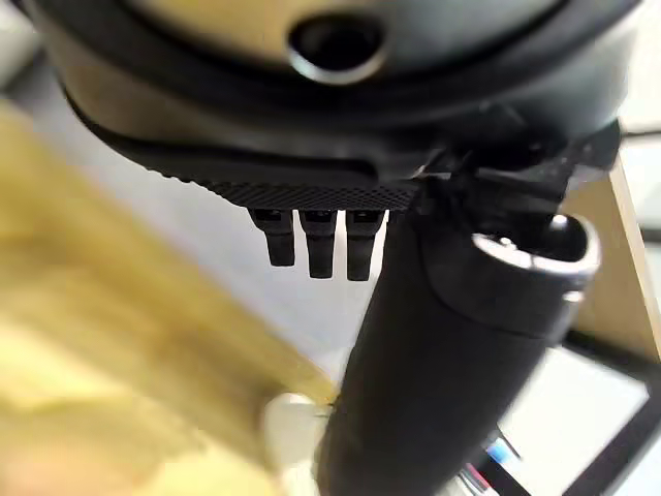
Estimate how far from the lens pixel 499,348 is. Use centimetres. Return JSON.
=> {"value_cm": 5.8}
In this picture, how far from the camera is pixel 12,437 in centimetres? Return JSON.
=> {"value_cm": 15.0}
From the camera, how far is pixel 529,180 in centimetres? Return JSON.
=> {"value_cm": 5.0}
